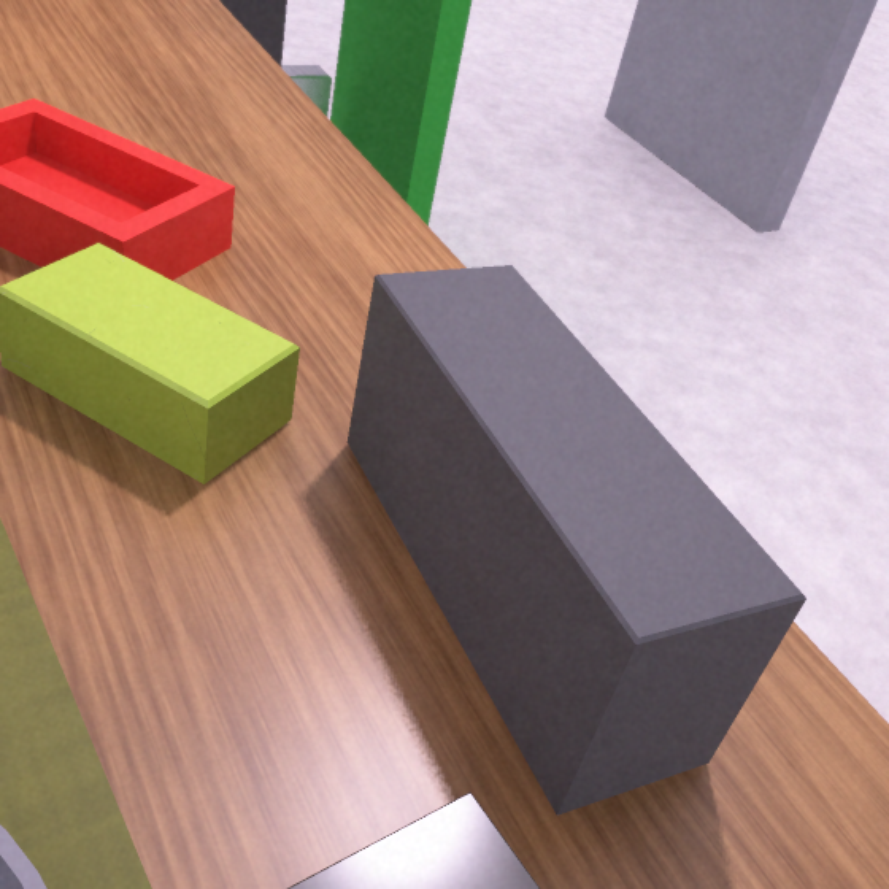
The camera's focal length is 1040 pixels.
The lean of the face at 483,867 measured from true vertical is 90°.
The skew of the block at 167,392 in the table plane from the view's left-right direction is 31°.
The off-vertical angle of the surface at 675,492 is 90°.
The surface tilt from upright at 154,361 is 89°.
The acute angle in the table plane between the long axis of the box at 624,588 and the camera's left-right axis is 65°.
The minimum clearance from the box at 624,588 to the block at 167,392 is 1.8 centimetres.
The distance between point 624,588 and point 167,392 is 13.2 centimetres.
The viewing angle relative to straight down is 52°.
